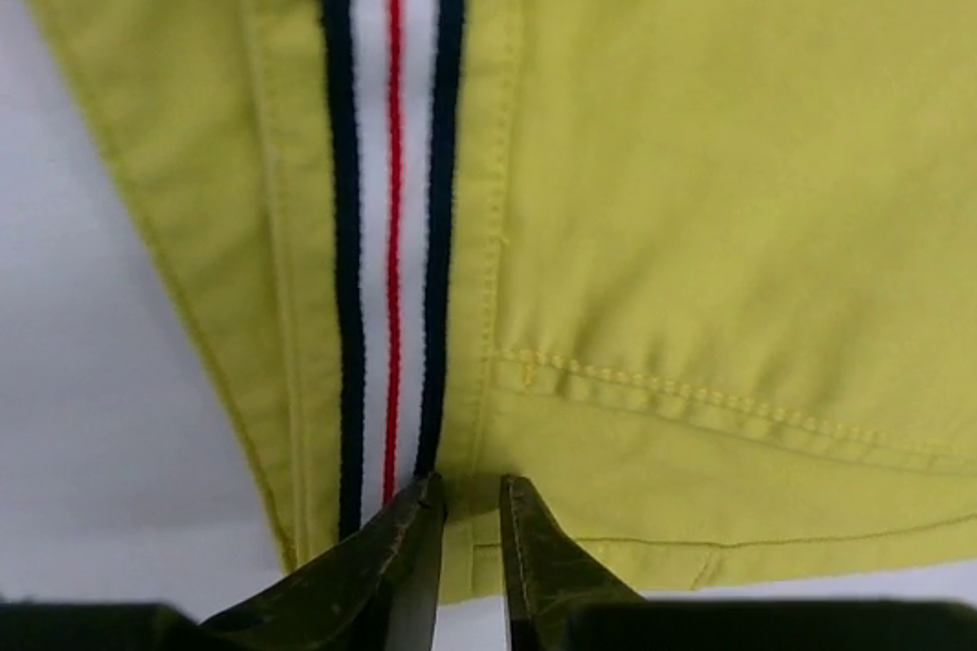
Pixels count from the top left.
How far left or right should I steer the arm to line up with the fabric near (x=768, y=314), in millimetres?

Best guess: 59 millimetres to the right.

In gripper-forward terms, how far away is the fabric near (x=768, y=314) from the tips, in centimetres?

Roughly 2.4 centimetres.

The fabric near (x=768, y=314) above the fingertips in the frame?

Yes.

